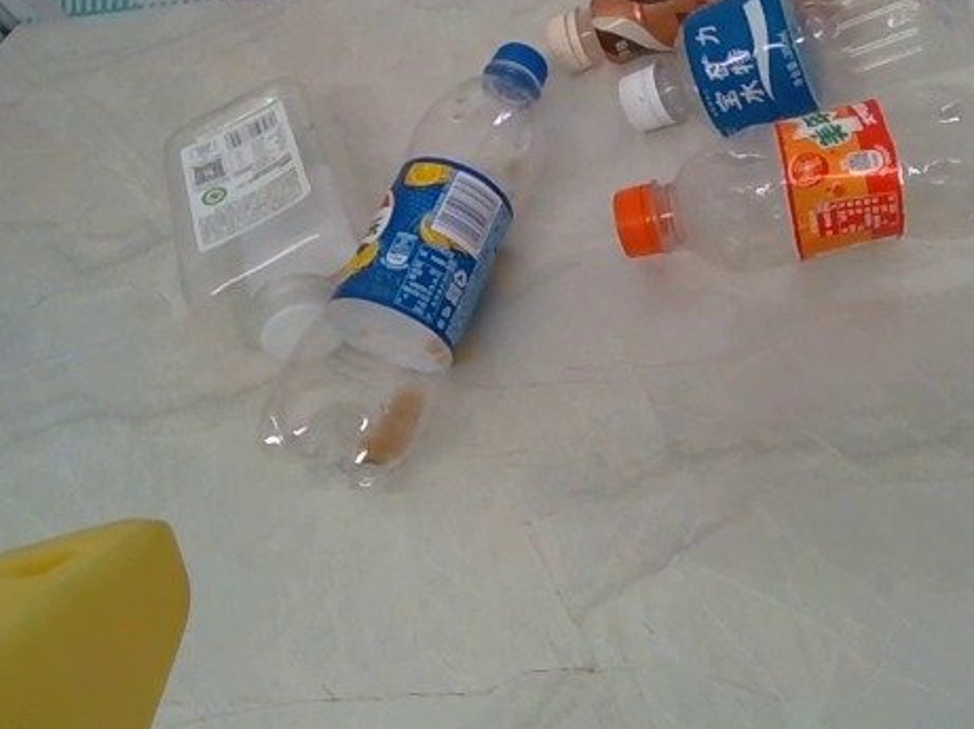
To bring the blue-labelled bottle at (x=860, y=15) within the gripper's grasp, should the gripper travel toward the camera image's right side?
Yes.
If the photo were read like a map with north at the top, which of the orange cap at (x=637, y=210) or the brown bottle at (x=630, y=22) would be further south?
The orange cap.
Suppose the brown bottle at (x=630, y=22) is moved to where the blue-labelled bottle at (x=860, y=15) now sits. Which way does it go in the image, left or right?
Right.
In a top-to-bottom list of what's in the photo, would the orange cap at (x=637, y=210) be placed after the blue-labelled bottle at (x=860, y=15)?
Yes.
